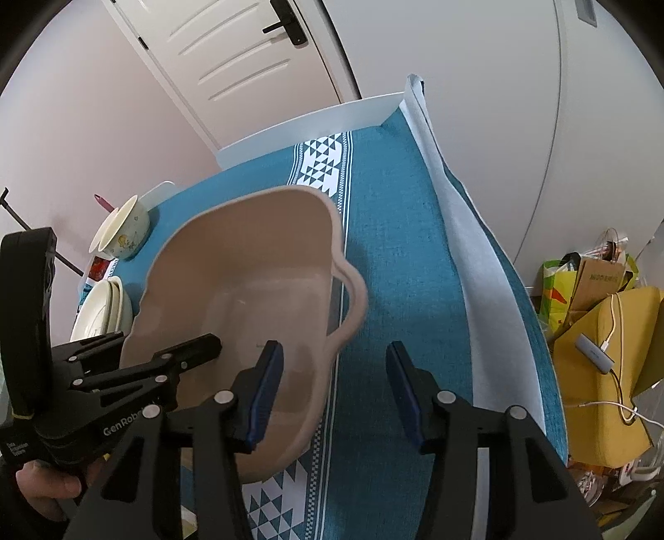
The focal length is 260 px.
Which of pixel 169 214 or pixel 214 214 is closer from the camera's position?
pixel 214 214

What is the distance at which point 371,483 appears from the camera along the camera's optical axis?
98 mm

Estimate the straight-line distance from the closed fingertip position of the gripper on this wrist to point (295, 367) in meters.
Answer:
0.03

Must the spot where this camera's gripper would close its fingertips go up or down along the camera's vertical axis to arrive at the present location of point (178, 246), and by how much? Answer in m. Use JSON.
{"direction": "up", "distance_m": 0.060}

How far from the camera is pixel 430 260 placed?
145 mm

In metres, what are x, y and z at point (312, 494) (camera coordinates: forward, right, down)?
(0.102, -0.010, 0.115)

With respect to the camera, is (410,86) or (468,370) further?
(410,86)

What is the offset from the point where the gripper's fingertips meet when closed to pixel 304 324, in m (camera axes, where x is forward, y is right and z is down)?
(0.023, -0.017, -0.010)

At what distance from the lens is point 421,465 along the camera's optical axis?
0.09 metres

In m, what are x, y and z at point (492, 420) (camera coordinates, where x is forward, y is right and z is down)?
(0.062, 0.053, 0.046)

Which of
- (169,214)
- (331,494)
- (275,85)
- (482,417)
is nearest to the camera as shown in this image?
(482,417)

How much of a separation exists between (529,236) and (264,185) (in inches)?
21.71

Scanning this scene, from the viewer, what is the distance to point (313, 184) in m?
0.22

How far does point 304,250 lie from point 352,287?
7.2 cm

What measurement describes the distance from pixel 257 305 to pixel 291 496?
0.410ft

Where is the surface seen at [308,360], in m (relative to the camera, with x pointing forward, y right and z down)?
(0.142, -0.013, 0.045)

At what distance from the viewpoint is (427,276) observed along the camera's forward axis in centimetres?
14.1

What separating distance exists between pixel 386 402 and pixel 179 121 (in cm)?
138.0

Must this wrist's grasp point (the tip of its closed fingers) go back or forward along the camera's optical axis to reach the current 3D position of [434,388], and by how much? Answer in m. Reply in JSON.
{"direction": "back", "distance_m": 0.048}

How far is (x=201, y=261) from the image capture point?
16.5 cm

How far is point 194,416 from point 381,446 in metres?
0.09

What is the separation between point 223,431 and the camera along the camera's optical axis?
0.200ft

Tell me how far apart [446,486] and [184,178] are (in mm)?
1318

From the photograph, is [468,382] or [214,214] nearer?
[468,382]

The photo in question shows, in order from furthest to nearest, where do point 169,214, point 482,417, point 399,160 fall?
point 169,214 → point 399,160 → point 482,417

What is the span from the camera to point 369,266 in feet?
0.52

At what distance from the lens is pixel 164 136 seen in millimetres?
854
